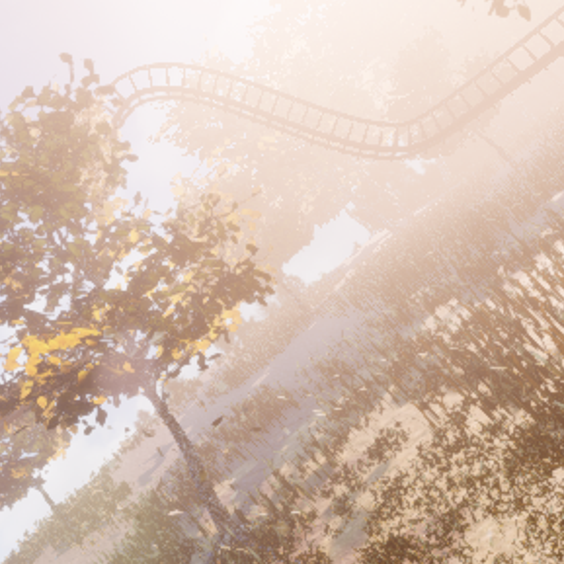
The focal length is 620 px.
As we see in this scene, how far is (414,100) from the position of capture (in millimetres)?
47554

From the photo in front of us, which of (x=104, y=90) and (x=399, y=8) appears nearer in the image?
(x=104, y=90)

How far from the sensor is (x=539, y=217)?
29535 millimetres

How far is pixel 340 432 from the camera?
23.6 meters

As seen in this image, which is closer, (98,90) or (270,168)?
(98,90)

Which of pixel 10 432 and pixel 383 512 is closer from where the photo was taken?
pixel 383 512

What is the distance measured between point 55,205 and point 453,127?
82.0 feet

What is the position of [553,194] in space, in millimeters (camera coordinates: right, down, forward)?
(12048, -4147, 32060)

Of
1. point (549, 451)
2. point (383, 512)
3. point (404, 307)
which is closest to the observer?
point (549, 451)

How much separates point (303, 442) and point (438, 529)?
1042 centimetres

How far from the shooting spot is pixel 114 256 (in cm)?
2318

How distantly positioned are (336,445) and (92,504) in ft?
87.6

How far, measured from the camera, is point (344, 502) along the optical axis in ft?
59.3

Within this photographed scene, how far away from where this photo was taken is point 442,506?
13527mm

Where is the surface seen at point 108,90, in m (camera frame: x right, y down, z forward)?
(-5.55, -6.10, 18.98)

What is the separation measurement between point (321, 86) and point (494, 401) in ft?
159

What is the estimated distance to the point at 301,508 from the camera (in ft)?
65.4

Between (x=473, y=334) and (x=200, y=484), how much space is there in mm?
10374

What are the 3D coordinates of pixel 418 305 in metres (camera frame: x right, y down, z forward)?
(5.71, 0.98, 29.69)

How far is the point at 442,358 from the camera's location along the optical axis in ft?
71.7

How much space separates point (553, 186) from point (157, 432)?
35661 mm

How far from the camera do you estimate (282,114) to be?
179ft

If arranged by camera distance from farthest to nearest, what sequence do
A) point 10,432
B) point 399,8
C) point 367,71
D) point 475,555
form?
point 399,8 > point 367,71 > point 10,432 > point 475,555
